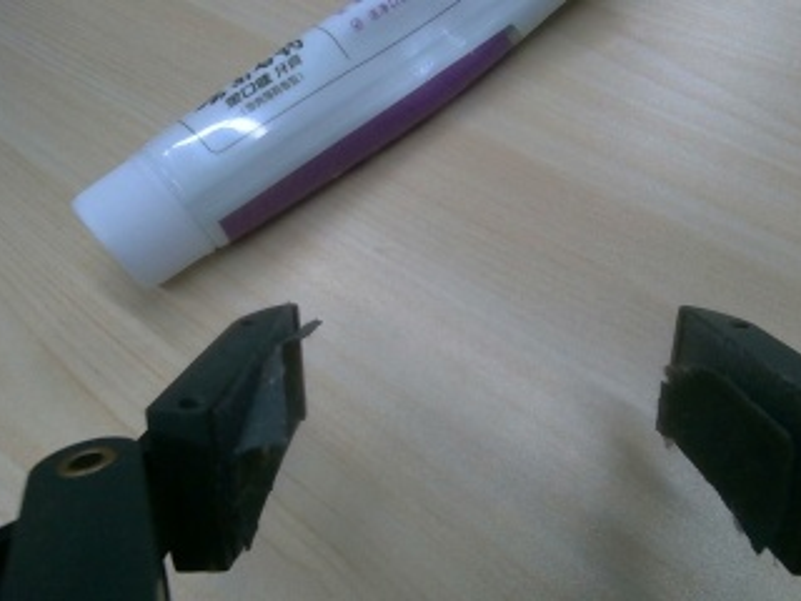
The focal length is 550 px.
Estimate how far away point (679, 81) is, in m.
0.165
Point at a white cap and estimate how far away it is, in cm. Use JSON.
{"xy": [131, 211], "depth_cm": 12.4}
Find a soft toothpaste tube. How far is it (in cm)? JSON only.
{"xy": [349, 86], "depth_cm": 14.1}
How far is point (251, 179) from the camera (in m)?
0.133
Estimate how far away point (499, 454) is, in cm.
12.0
